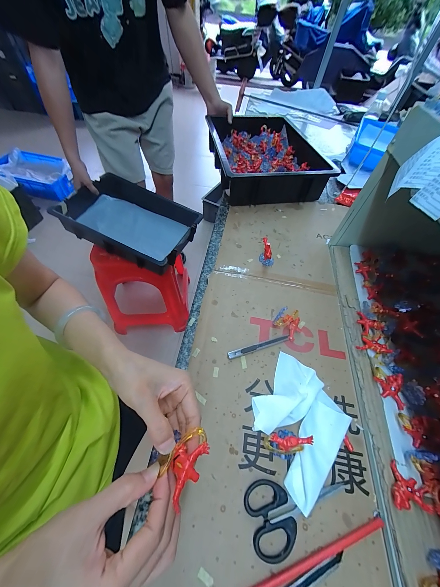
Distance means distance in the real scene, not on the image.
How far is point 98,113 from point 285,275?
3.310 feet

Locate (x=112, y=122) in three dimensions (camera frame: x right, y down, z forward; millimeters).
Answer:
(-454, -718, 891)

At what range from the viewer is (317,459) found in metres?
0.287

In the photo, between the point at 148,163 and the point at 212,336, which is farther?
the point at 148,163

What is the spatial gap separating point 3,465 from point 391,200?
683 millimetres

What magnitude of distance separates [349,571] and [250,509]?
121 millimetres

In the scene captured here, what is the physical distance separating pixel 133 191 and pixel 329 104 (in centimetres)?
127.4

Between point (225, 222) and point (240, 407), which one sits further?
point (225, 222)

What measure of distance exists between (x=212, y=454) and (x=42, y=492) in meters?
0.205

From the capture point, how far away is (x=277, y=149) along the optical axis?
2.510ft

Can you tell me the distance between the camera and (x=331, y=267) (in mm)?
495

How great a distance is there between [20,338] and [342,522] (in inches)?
16.51

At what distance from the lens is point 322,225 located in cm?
58.7

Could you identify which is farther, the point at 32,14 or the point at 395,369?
the point at 32,14

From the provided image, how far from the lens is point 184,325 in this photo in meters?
1.169

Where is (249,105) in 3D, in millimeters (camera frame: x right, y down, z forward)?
(174, -1117, 1256)

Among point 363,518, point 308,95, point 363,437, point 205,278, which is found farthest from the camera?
point 308,95

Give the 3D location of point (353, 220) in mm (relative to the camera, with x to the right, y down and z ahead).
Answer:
(296, -162, 469)

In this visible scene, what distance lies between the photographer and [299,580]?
0.227 metres

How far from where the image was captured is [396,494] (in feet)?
0.839

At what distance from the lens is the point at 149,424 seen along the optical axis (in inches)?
7.79

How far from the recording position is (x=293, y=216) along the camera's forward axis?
61.1 centimetres

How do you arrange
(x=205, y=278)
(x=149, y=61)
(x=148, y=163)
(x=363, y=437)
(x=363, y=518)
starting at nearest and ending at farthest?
(x=363, y=518)
(x=363, y=437)
(x=205, y=278)
(x=149, y=61)
(x=148, y=163)
